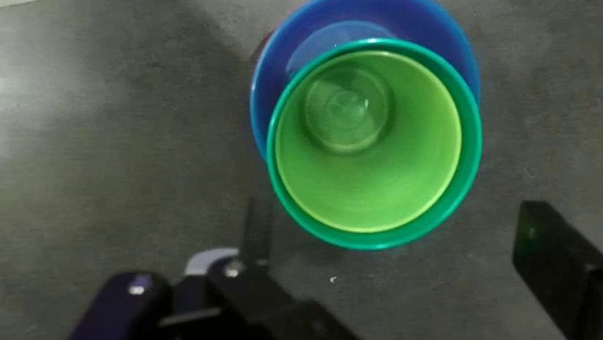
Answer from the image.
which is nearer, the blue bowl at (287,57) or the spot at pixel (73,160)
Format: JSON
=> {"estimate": "blue bowl at (287,57)"}
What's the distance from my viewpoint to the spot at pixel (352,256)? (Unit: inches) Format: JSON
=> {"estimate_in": 14.3}
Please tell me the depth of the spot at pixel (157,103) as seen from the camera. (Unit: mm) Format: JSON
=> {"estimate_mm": 326}
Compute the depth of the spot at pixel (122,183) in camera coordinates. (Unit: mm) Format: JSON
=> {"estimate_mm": 337}
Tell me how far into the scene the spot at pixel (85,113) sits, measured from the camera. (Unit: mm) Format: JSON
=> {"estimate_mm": 324}
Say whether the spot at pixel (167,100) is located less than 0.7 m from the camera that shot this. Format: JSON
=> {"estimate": true}
